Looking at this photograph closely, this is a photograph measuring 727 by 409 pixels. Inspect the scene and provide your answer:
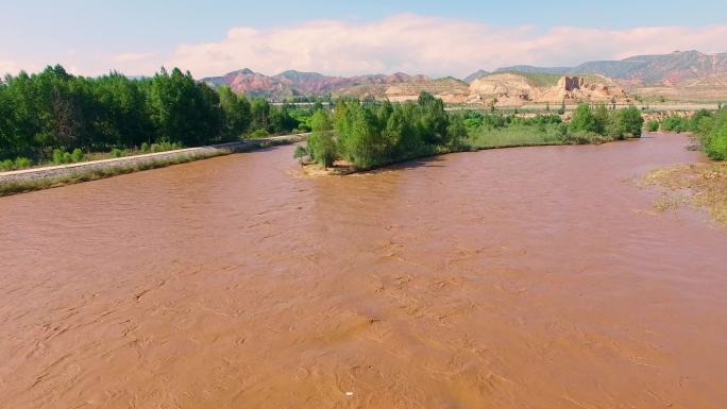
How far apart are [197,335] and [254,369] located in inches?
88.3

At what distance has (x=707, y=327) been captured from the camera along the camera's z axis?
9.75 meters

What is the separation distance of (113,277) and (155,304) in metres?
3.15

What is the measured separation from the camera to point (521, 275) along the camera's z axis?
42.5ft

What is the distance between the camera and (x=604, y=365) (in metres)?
8.48

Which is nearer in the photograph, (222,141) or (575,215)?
(575,215)

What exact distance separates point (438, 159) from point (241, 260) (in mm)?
29246

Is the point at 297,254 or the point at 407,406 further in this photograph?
the point at 297,254

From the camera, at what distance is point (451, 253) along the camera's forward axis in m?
15.2

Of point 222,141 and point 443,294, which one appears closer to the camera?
point 443,294

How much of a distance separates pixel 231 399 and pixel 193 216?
608 inches

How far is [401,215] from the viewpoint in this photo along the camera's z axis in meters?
21.0

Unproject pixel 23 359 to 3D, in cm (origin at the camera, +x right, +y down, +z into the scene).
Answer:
(-755, 345, 937)

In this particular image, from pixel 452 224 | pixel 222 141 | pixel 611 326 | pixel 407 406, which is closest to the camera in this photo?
pixel 407 406

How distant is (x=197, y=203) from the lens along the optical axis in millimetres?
24547

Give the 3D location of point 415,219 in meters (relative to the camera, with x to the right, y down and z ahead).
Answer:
(2.46, 0.71, 20.08)

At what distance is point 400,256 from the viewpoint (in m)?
15.0

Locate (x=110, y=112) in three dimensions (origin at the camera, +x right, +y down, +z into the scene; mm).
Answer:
(-25979, -9477, 43188)

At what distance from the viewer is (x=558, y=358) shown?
8.78m

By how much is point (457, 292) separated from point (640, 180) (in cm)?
2310

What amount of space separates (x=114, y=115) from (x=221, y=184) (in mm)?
21785

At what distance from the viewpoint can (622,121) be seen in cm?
5912

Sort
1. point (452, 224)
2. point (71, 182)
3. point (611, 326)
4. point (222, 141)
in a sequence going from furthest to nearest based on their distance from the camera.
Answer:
point (222, 141)
point (71, 182)
point (452, 224)
point (611, 326)
